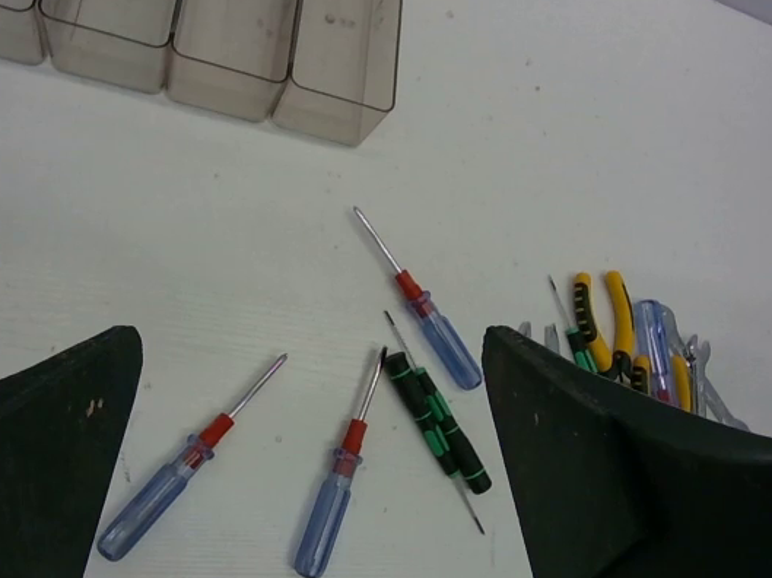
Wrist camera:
Operator: On which side, left or right, of the fingers is the blue-handled screwdriver at (437, 329)?
Robot: Right.
Operator: Estimate the distance between the fingertips and the blue screwdriver at (317, 545). A rough figure will do.
Robot: Roughly 26 cm.
Operator: Going 7 cm along the direction the fingers point: short of the blue-handled screwdriver at (437, 329) still?
Robot: Yes.
